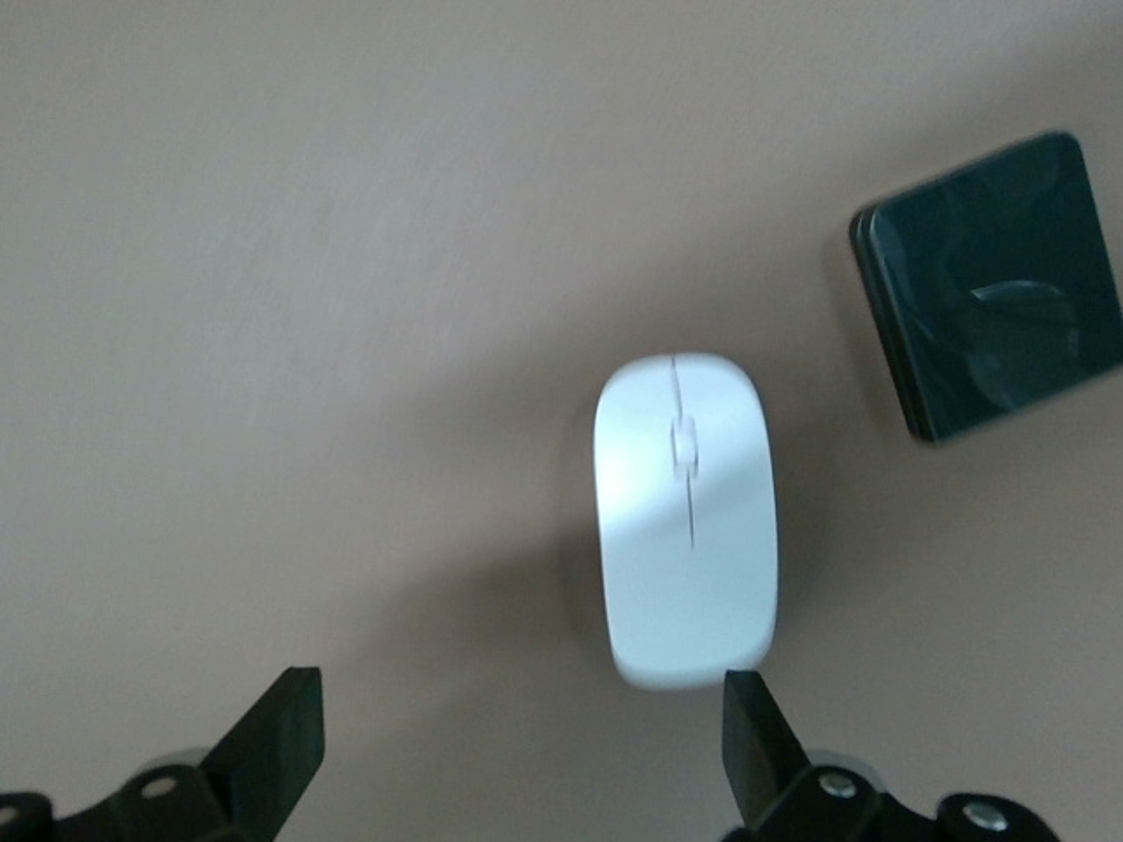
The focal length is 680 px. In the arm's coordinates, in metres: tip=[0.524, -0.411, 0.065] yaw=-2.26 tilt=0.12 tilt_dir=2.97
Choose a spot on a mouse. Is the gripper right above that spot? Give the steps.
Mouse: pixel (679, 434)
Where the gripper would land: (525, 560)
Offset right in the picture ≈ 0.048 m
Offset up in the picture ≈ 0.051 m
Picture right, in the arm's axes = (cos(yaw), sin(yaw)) = (cos(-2.26), sin(-2.26)) = (-0.636, -0.772)
Picture up, in the arm's axes = (-sin(yaw), cos(yaw)) = (0.772, -0.636)
Move = offset right × picture right + offset up × picture up = 0.048 × (-0.636, -0.772) + 0.051 × (0.772, -0.636) = (0.009, -0.069) m
Goal = tip + move = (0.524, -0.411) + (0.009, -0.069) = (0.533, -0.480) m
Length of the move = √(0.009² + (-0.069)²) = 0.070 m
Lined up (within 0.02 m)? 0.070 ≥ 0.02, so no
